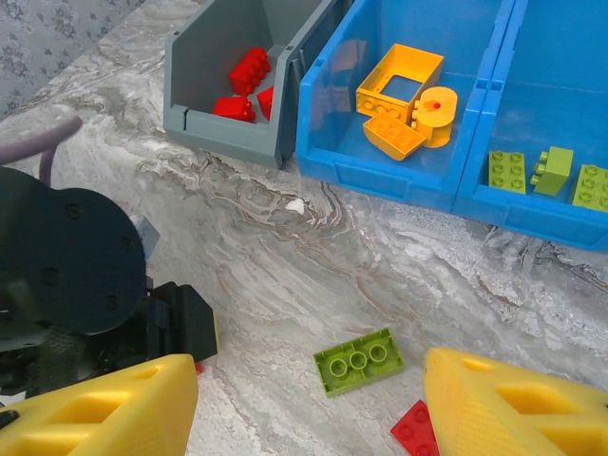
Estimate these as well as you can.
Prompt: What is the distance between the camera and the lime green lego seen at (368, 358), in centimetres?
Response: Approximately 28.5 cm.

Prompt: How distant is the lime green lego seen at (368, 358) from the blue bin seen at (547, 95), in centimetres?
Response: About 36.1 cm, straight-line.

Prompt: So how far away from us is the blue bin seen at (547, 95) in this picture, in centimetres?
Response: Roughly 41.4 cm.

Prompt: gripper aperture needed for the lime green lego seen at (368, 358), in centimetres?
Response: I'd put it at 3.3 cm.

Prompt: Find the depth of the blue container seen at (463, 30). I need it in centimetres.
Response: Maybe 41.1 cm.

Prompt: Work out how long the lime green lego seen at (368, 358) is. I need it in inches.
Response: 2.5 in or so.

